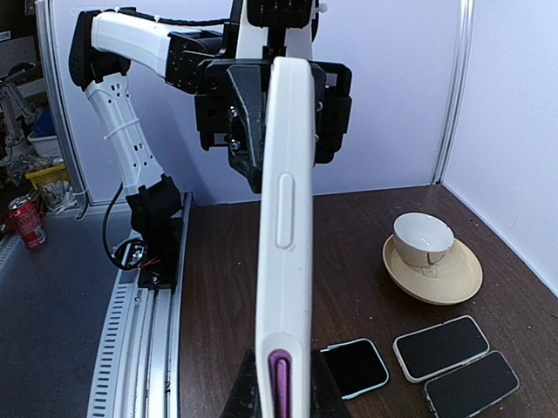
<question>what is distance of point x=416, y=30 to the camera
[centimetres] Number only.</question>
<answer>59.9</answer>
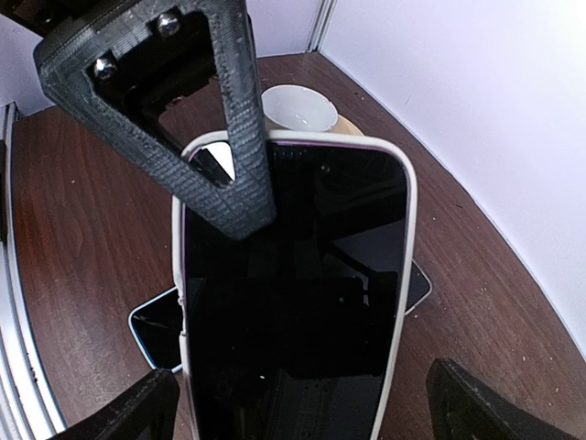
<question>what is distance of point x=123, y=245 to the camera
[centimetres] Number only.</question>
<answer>32.1</answer>
